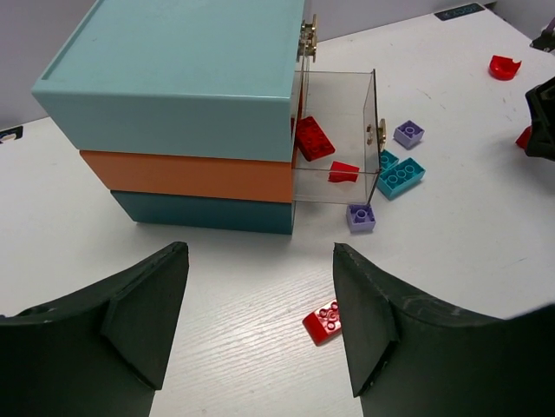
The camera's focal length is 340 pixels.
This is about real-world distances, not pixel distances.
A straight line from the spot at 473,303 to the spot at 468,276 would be 34 mm long.
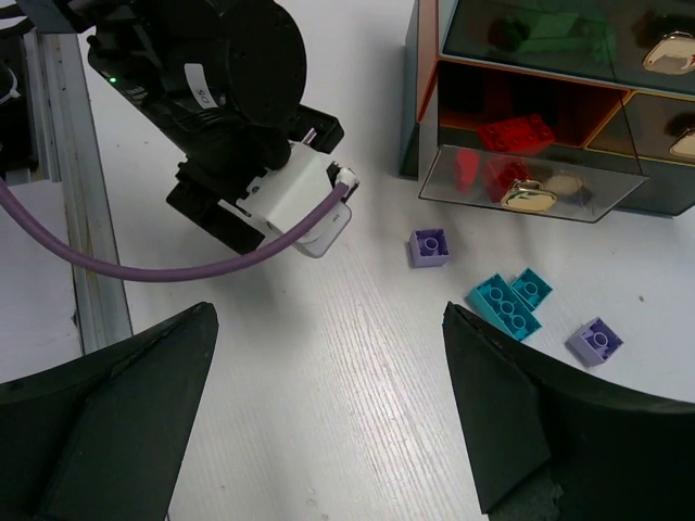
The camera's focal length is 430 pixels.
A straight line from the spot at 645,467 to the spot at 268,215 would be 223 mm long.
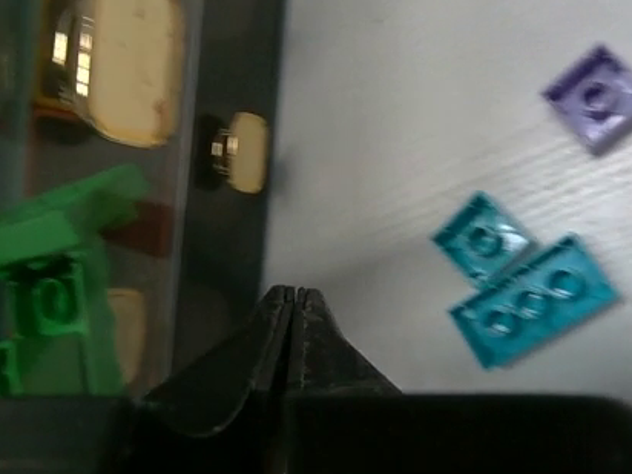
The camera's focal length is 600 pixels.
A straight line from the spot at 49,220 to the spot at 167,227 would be 118 mm long.
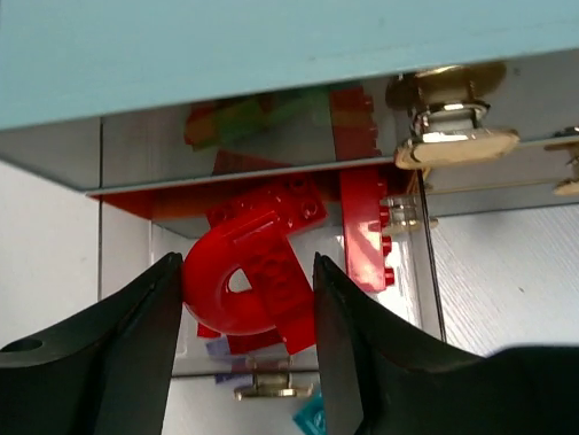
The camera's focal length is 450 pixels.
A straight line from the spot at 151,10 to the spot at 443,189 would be 182 mm long.
